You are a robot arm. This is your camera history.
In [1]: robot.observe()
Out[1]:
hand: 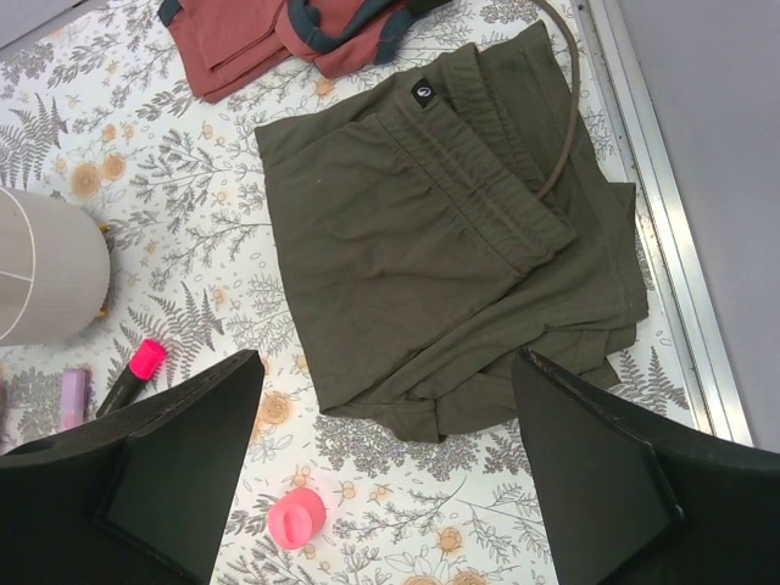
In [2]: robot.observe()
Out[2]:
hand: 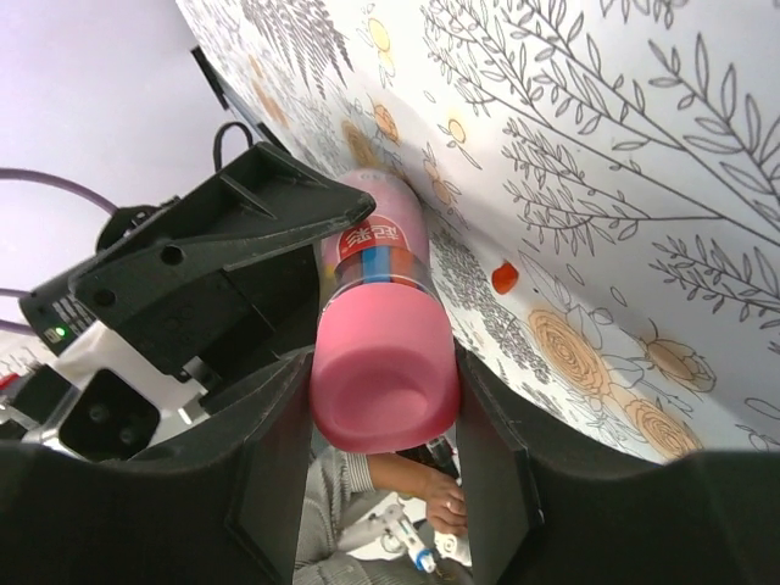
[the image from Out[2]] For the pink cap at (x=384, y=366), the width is 1.5 inches.
